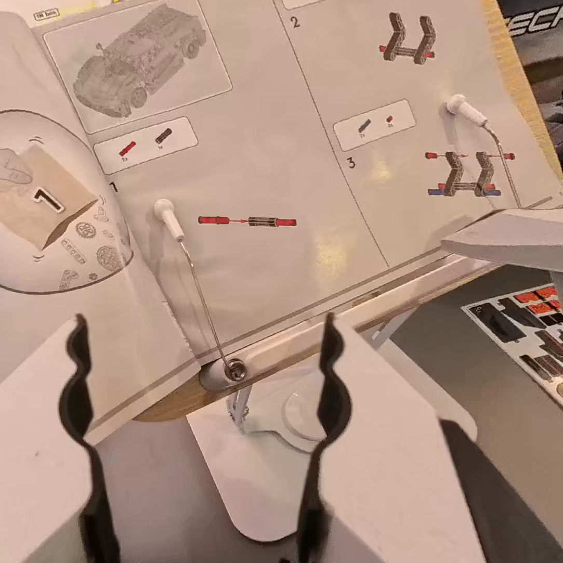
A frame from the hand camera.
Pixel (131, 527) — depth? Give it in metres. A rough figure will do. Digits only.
0.30
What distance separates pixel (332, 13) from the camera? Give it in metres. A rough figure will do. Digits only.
0.29
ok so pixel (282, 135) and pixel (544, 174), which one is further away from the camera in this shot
pixel (544, 174)
